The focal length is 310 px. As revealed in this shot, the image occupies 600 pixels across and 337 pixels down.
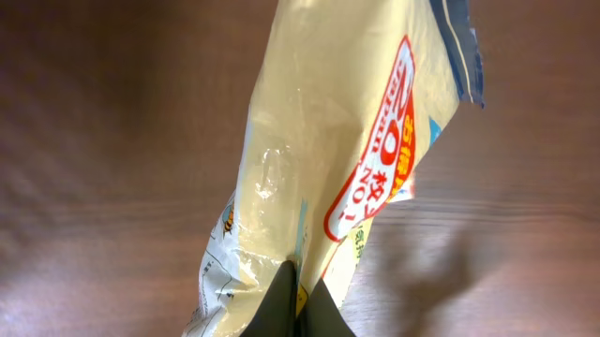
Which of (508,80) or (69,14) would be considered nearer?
(69,14)

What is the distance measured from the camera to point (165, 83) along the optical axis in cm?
26.2

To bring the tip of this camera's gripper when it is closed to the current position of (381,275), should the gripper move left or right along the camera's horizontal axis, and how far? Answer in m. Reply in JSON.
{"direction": "right", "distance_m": 0.099}

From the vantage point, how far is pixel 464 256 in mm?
394

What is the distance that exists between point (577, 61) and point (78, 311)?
60.5cm

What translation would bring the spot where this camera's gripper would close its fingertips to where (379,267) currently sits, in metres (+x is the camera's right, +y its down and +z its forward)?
(0.096, 0.086, 0.274)

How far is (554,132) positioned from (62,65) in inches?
20.34

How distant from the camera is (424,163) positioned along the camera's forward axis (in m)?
0.339

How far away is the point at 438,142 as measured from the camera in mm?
335

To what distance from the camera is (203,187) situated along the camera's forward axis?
295 millimetres

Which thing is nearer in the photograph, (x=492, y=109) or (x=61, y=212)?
(x=61, y=212)

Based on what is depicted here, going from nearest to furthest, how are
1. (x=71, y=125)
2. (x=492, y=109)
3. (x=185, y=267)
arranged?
(x=71, y=125) → (x=185, y=267) → (x=492, y=109)

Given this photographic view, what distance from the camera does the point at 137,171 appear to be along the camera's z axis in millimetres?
278

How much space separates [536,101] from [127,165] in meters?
0.442

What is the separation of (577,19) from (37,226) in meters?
0.583

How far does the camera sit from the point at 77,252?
28.7 centimetres

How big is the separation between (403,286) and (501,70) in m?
0.278

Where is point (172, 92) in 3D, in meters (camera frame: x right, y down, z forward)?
(-0.113, -0.067, 0.265)

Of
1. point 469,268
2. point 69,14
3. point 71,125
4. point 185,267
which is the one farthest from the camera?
point 469,268

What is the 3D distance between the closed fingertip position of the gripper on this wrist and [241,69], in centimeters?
22.1

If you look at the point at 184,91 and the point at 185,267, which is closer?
the point at 184,91

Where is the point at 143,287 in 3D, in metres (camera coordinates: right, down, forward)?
(-0.163, 0.123, 0.313)

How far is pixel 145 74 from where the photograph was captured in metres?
0.257

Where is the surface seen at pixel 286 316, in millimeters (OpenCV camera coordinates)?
(-3, 30, 62)

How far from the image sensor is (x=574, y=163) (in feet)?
1.270

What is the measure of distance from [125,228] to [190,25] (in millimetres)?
197

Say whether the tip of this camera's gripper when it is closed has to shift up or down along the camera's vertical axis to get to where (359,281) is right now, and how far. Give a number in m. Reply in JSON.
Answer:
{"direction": "down", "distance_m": 0.103}
